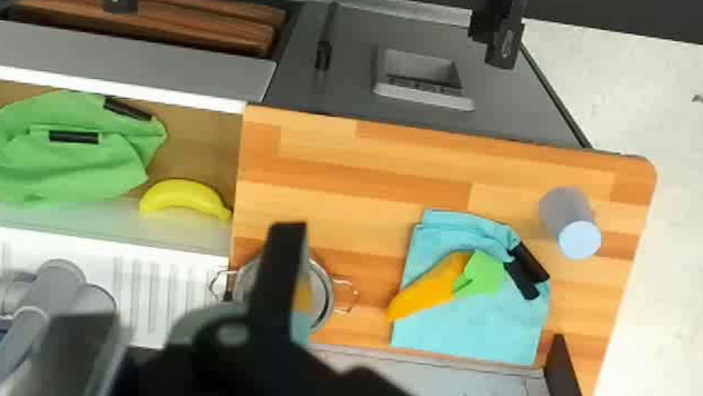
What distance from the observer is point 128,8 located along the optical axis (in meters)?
0.56

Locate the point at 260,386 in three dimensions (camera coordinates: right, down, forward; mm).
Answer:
(-11, 23, 100)

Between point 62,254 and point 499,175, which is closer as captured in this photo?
point 499,175

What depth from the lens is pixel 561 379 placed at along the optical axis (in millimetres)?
786

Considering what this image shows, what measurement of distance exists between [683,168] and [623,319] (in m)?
0.30

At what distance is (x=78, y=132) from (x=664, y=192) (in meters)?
0.93

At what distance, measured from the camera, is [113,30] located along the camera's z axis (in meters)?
0.97

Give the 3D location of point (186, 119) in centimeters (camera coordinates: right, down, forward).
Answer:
(-17.1, -8.2, 85.3)

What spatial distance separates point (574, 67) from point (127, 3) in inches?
33.43

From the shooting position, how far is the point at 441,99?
83.8cm

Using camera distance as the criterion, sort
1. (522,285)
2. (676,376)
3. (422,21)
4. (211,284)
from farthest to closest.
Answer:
(676,376) → (422,21) → (211,284) → (522,285)

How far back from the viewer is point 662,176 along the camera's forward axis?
1.31 m

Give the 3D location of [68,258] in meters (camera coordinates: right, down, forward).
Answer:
(-0.283, 0.060, 0.839)

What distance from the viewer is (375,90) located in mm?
843

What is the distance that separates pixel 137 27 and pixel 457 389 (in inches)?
21.50

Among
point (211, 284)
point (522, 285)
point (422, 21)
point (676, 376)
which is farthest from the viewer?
point (676, 376)

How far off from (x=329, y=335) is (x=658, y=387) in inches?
35.44

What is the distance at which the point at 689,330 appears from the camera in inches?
56.66

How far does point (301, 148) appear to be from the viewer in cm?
76.8

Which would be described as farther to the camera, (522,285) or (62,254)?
(62,254)

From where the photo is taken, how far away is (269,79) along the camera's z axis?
0.84 metres

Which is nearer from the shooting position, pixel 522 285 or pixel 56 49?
pixel 522 285

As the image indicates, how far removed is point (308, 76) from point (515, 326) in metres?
0.34
